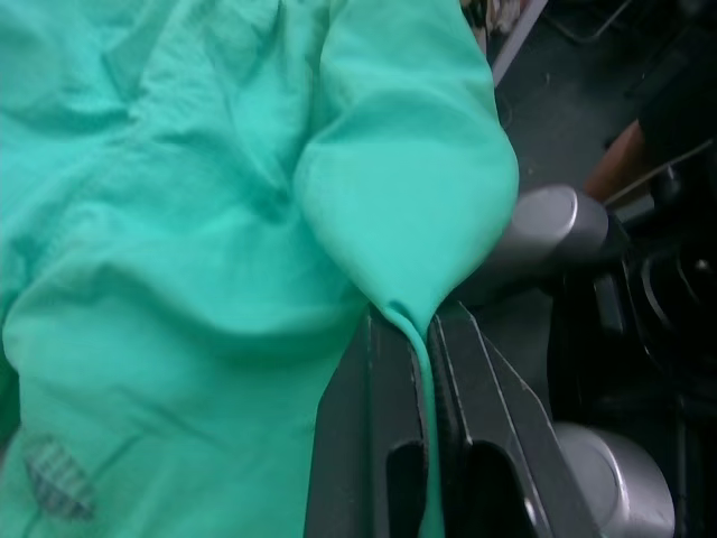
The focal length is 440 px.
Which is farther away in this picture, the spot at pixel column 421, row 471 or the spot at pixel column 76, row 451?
the spot at pixel column 76, row 451

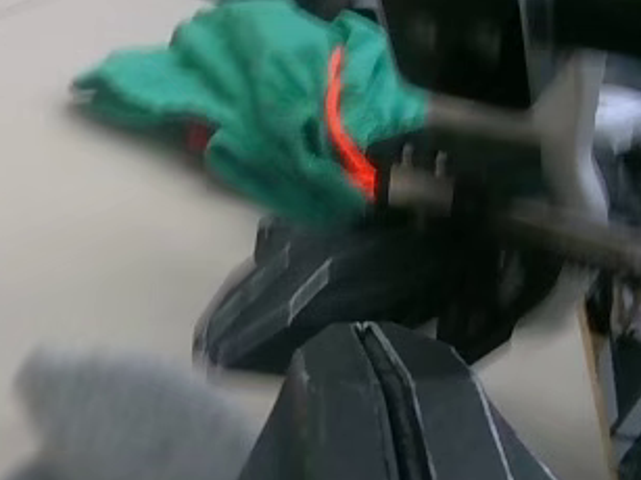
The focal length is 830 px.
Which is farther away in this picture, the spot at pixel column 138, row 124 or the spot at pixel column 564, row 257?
the spot at pixel column 138, row 124

